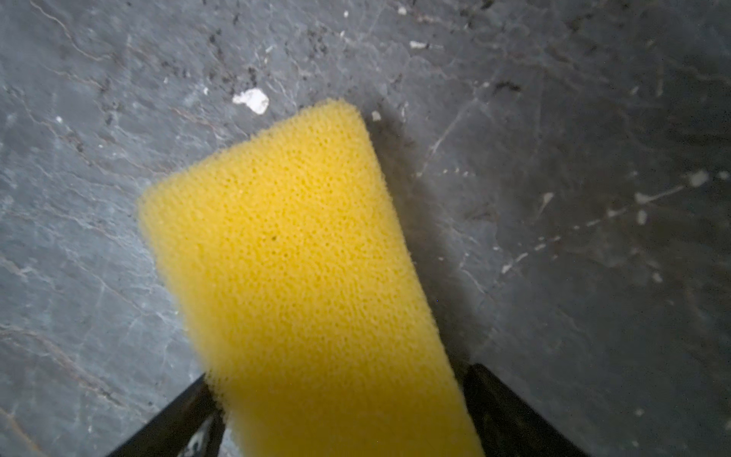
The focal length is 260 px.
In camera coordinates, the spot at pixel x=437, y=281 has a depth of 0.096 m.
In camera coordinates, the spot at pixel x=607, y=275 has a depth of 0.091 m.
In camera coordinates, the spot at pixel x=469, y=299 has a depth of 0.096 m.
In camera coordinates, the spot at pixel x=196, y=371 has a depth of 0.107 m.
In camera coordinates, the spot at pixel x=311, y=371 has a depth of 0.074 m.
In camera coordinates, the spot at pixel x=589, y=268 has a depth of 0.091 m.
